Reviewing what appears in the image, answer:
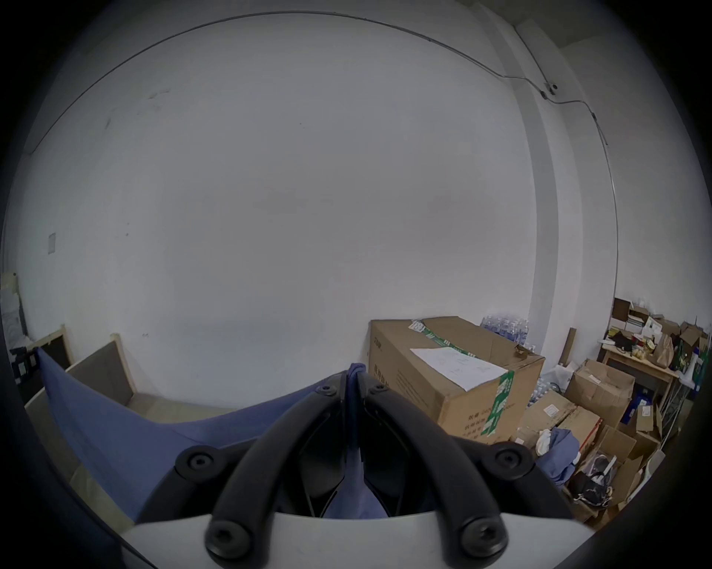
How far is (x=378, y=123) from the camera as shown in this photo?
2.936 ft

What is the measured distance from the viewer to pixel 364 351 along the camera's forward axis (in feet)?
3.604

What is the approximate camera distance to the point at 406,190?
0.986 meters

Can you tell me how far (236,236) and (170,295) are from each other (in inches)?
19.93

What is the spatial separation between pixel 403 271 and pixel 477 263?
51.9 cm

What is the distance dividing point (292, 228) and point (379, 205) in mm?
424

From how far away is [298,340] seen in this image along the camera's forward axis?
1006mm

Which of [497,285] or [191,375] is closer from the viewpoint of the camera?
[191,375]

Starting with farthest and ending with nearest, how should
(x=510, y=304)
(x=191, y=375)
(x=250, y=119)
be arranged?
(x=510, y=304) > (x=191, y=375) > (x=250, y=119)

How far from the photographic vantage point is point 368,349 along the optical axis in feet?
3.608

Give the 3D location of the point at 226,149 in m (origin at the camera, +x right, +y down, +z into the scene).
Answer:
(-0.644, -0.675, 0.774)

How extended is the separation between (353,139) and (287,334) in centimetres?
103.0

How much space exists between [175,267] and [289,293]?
0.629 metres

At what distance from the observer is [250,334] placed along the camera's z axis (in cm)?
94.6

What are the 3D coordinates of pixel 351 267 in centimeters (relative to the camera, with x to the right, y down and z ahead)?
(-2.1, -8.6, 100.1)

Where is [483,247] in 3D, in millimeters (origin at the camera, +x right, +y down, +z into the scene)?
(802, -239, 1158)

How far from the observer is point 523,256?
4.207 ft

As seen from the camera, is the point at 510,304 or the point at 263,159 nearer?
the point at 263,159

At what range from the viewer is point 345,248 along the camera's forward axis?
979 millimetres

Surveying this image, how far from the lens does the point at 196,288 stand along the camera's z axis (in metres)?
0.853

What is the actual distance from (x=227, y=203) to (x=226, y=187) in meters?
0.081

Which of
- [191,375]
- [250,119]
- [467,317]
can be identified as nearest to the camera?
[250,119]

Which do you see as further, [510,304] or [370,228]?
[510,304]
